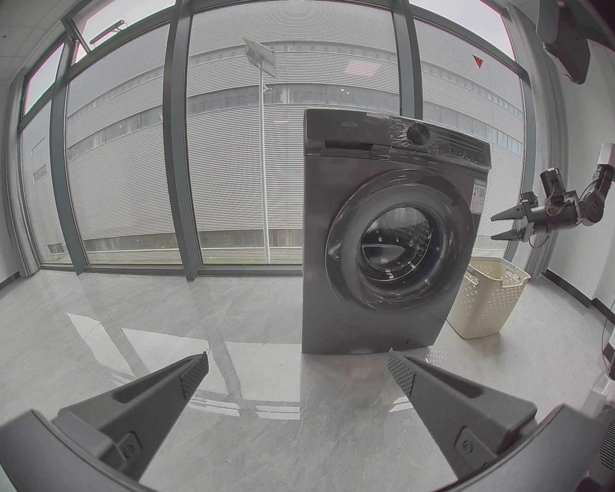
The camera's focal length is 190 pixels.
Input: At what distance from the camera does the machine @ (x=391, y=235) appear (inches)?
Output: 22.8
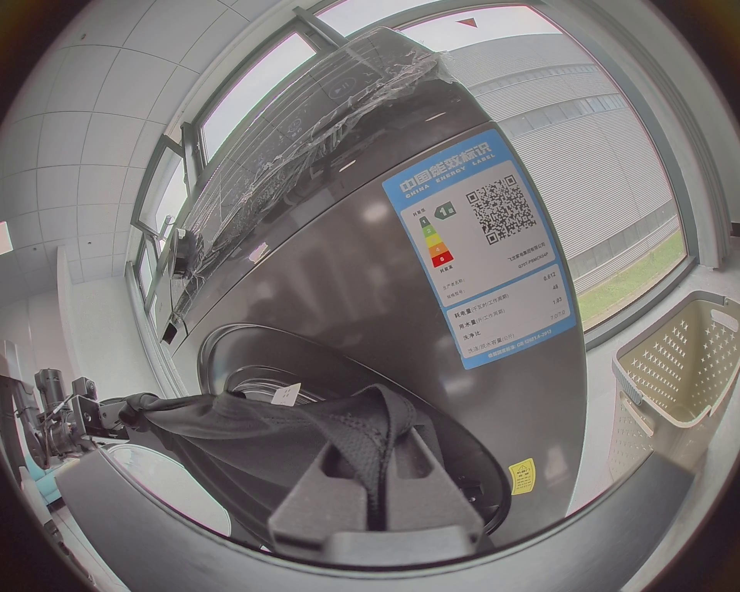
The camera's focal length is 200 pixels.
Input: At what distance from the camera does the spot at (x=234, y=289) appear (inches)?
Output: 6.0
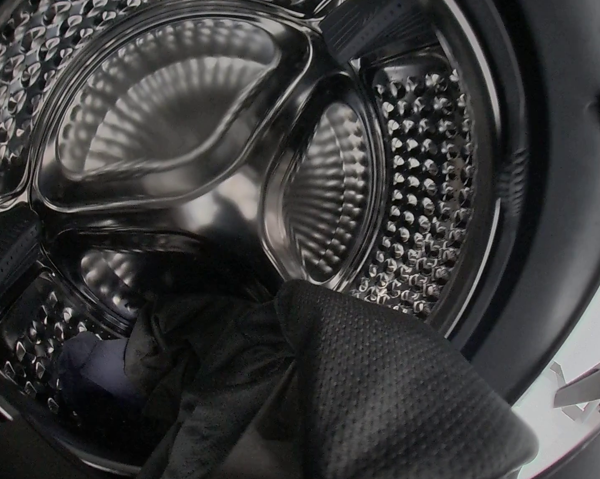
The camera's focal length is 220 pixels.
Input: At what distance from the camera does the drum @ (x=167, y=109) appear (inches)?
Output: 7.1
